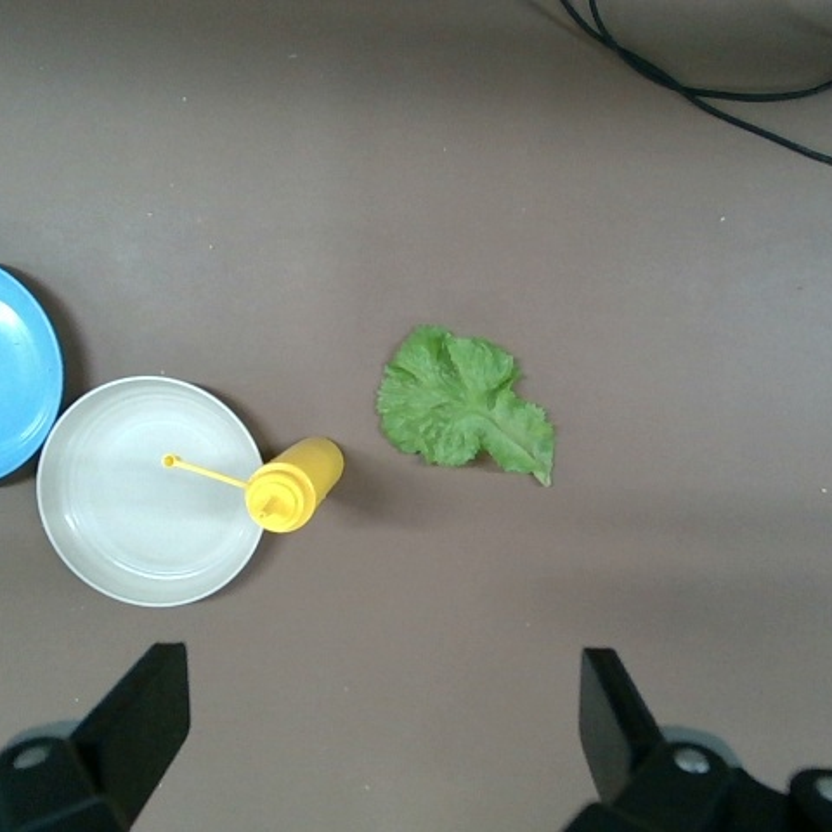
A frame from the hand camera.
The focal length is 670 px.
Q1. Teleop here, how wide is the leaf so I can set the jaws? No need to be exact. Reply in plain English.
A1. Somewhere near 14 centimeters.

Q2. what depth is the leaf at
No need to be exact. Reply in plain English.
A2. It's 56 centimeters away.

